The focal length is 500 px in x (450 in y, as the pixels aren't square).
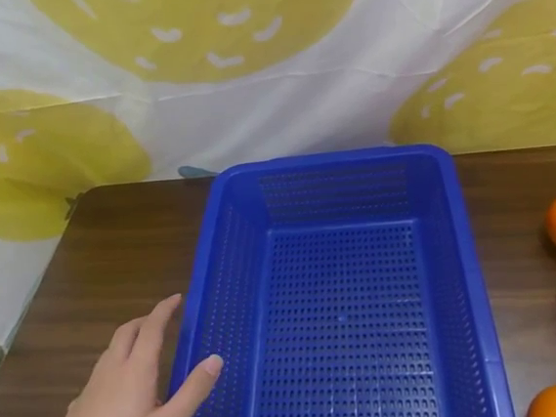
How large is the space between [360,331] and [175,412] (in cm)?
23.2

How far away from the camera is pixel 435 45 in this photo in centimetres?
47.0

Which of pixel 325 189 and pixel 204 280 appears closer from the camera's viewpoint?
pixel 204 280

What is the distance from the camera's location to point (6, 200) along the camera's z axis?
2.136 ft

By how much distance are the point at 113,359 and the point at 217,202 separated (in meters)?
0.23

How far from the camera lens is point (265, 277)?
59.4 centimetres

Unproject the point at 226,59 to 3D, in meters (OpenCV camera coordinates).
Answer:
(-0.052, -0.169, 0.509)

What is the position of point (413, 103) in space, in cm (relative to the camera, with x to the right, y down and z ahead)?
(15.5, -13.3, 56.3)

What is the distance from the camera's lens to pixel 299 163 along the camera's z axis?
573 millimetres

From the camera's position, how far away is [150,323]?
0.40 metres

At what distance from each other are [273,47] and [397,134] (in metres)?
0.21

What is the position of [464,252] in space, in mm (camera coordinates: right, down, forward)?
(169, 43, 451)

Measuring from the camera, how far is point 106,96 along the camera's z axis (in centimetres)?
57.5

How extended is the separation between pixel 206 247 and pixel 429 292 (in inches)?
9.43

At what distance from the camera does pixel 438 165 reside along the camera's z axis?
515 millimetres

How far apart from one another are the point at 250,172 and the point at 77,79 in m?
0.22

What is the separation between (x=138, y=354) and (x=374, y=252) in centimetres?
30.5

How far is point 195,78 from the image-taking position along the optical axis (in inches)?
21.01

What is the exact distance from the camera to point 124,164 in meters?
0.71
